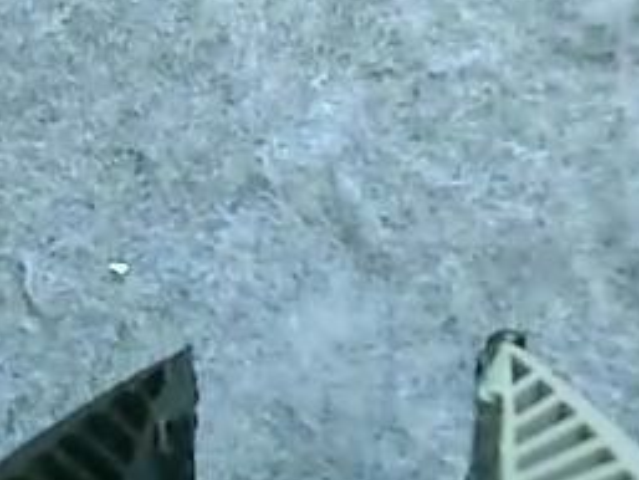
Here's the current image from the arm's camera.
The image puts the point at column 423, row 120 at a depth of 15.5 cm.
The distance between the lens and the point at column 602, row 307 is 14.9 cm.
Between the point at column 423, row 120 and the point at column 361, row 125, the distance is 0.9 cm.
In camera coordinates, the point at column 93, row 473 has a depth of 11.1 cm.
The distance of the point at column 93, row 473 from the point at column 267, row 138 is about 6.3 cm.
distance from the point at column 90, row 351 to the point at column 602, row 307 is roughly 7.2 cm
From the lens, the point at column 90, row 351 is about 16.3 cm away.
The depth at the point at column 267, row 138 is 15.9 cm.
